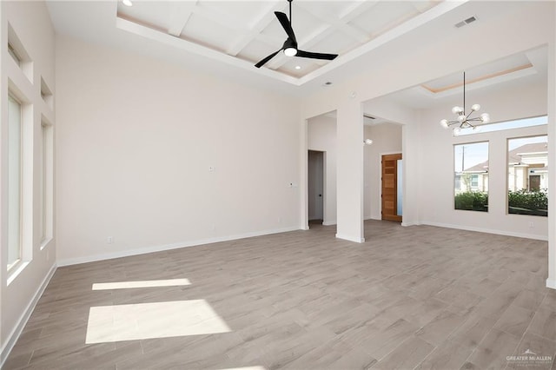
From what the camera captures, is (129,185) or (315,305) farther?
(129,185)

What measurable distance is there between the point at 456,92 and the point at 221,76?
19.5 feet

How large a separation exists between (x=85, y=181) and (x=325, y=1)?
469 cm

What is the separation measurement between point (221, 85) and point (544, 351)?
6134 millimetres

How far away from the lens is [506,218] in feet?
20.5

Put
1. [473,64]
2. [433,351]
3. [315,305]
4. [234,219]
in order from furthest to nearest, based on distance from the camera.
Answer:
[234,219] > [473,64] > [315,305] > [433,351]

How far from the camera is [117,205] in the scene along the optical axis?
4426 mm

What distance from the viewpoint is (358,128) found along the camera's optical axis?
18.0 ft

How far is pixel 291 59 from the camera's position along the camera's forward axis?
17.2ft

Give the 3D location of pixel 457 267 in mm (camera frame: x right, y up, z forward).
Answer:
(2730, -1262, 3811)

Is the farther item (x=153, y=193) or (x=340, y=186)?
(x=340, y=186)

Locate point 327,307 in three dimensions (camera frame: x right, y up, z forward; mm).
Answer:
(514, -1279, 2623)

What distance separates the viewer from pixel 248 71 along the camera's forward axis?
17.5ft

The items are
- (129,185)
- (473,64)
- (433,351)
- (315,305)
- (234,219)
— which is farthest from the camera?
(234,219)

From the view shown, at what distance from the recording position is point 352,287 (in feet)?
10.2

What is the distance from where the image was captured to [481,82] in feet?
19.5

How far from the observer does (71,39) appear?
13.4ft

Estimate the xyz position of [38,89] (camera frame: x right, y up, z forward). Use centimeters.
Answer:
(-279, 112, 292)

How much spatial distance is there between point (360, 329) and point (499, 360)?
3.13 feet

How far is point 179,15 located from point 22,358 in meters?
4.36

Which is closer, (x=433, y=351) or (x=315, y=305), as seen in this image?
(x=433, y=351)

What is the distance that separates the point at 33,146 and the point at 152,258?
2.42 meters

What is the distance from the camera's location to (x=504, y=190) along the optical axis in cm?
628
